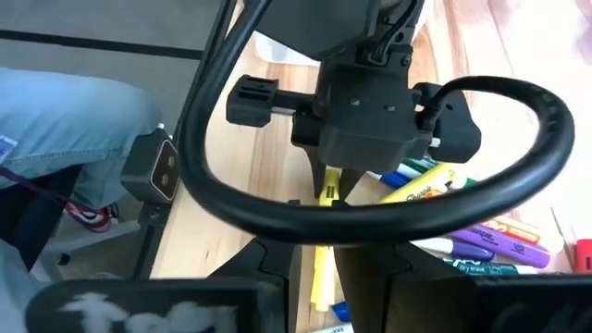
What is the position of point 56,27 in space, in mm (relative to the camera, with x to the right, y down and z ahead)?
(-1273, -731, 1596)

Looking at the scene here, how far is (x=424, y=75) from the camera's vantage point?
370 millimetres

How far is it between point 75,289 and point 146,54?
1753 millimetres

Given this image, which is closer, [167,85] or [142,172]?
[142,172]

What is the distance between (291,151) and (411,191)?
120mm

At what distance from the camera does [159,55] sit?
151.8 cm

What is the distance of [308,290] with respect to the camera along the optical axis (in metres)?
0.244

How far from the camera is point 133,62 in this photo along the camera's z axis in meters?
1.489

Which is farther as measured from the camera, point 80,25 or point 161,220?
point 80,25

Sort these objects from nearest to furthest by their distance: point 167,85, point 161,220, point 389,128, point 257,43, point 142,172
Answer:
1. point 389,128
2. point 142,172
3. point 161,220
4. point 257,43
5. point 167,85

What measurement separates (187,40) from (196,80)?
4.682 ft

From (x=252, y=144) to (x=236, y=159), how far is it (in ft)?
0.078

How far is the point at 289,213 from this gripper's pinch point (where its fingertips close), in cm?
5.3

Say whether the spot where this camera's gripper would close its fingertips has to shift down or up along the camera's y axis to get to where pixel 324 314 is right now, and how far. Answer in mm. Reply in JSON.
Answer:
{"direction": "down", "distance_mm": 100}

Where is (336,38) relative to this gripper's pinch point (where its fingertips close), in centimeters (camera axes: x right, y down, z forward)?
(0.7, -7.1, 1.6)

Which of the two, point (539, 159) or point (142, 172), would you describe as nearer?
point (539, 159)

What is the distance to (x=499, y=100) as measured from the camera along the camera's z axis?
356mm

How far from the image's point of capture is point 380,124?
0.150m

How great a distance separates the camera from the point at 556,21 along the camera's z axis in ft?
1.428

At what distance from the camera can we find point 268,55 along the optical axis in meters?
0.359

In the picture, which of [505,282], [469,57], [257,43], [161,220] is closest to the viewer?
[505,282]

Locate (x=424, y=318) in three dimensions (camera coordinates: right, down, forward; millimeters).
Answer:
(21, 26, 49)

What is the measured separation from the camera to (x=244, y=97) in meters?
0.209

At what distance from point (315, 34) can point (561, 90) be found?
40.5cm

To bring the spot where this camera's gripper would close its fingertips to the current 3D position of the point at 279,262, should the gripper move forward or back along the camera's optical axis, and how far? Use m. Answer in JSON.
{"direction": "back", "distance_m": 0.045}

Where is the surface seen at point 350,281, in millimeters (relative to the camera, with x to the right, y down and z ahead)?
(16, 34, 87)

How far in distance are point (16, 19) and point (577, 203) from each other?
7.738 feet
